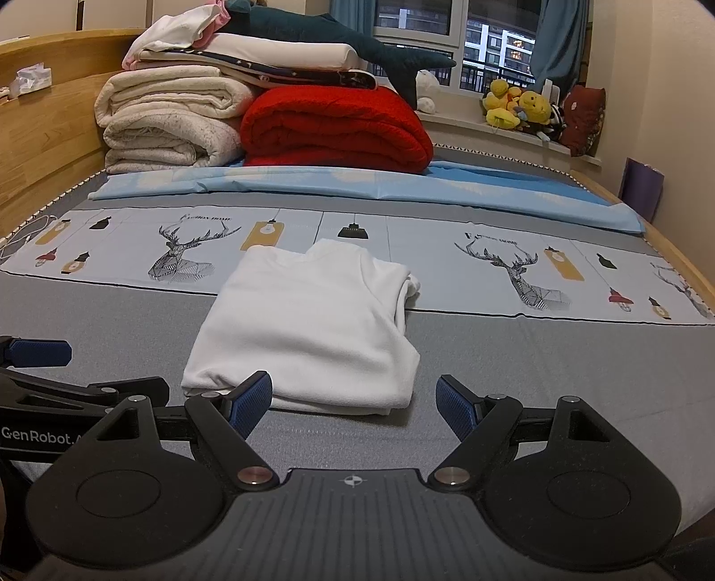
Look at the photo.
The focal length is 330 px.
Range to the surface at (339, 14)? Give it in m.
1.409
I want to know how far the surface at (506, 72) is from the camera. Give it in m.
1.686
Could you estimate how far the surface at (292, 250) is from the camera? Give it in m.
0.573
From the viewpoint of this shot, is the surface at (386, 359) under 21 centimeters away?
No
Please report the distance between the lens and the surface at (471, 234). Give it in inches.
26.3
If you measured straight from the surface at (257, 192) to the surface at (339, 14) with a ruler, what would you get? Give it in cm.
152.3
